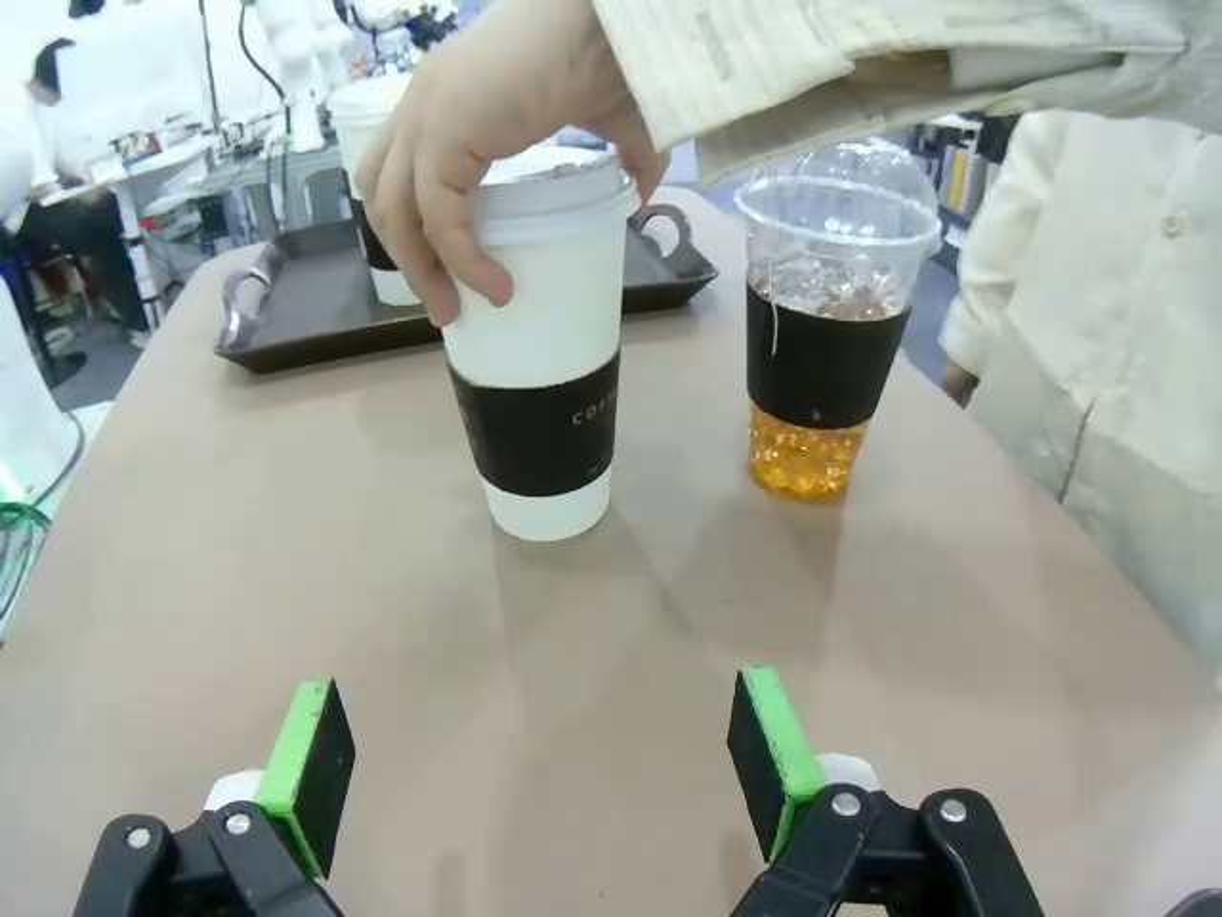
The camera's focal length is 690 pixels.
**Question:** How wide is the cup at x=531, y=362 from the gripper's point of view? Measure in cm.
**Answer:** Around 7.1 cm.

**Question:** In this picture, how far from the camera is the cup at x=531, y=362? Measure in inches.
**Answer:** Around 10.3 in.

